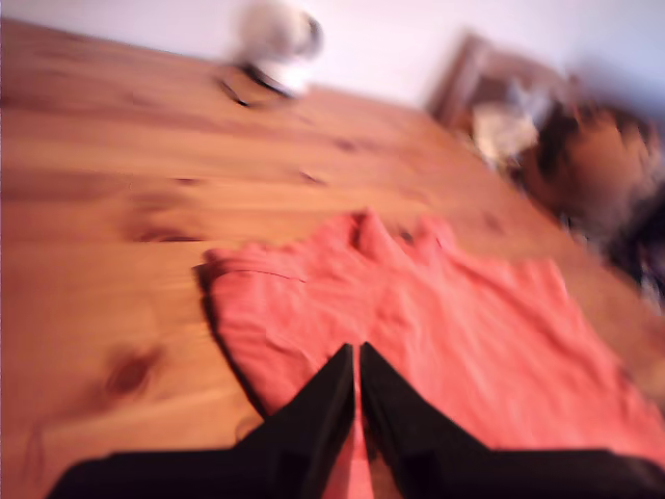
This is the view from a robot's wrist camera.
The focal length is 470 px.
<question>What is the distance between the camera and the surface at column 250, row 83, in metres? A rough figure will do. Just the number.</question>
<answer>0.73</answer>
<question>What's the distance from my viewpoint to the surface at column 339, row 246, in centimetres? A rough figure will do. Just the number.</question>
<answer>47</answer>
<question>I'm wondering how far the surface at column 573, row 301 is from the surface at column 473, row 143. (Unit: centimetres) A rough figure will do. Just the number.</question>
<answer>51</answer>
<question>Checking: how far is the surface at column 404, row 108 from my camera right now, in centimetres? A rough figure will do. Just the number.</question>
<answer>97</answer>
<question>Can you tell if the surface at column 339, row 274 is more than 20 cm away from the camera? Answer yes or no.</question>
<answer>Yes</answer>
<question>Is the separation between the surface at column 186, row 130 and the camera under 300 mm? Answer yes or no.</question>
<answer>No</answer>
